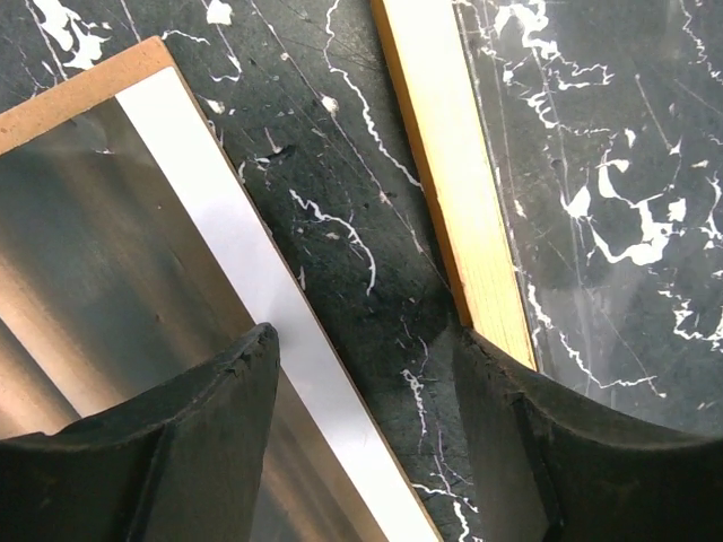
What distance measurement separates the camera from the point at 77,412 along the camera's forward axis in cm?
15.4

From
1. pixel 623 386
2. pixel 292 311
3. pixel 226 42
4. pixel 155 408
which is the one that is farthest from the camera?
pixel 623 386

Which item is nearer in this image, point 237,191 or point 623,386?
point 237,191

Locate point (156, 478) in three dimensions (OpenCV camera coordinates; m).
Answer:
(-0.027, 0.027, 0.064)

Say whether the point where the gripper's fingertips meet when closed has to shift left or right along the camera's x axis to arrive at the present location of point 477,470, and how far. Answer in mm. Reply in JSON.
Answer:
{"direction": "right", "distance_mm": 27}

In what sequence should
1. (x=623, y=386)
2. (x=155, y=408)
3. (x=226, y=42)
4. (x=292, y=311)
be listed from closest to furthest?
(x=155, y=408)
(x=226, y=42)
(x=292, y=311)
(x=623, y=386)

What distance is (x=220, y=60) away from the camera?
0.13 m

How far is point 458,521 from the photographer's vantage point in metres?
0.19

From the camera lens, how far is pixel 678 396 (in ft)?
0.58

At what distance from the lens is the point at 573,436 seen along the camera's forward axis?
65 mm

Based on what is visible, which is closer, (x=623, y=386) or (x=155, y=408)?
(x=155, y=408)

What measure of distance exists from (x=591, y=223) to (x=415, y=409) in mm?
85

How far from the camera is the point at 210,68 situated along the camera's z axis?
0.13 metres

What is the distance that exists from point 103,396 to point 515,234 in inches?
5.49

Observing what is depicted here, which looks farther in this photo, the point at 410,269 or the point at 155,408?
the point at 410,269

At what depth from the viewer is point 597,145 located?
0.15 m

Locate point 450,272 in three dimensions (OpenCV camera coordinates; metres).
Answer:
(0.028, 0.001, 0.153)

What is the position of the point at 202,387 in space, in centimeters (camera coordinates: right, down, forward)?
(-3.0, 2.2, 9.4)

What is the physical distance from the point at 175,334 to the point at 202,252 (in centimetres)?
2.8

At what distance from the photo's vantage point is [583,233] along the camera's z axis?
15.5 centimetres

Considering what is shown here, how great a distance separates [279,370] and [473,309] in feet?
0.21

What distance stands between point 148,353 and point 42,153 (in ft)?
0.21

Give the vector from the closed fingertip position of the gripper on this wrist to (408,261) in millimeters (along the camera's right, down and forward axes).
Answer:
(14, -22, 3)

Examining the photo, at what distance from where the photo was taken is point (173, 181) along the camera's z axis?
136 millimetres

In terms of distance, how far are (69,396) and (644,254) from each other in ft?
0.62

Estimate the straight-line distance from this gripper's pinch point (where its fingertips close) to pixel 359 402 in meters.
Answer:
0.03

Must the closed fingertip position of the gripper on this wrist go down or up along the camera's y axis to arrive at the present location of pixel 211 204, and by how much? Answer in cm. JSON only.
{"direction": "up", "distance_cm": 3.8}
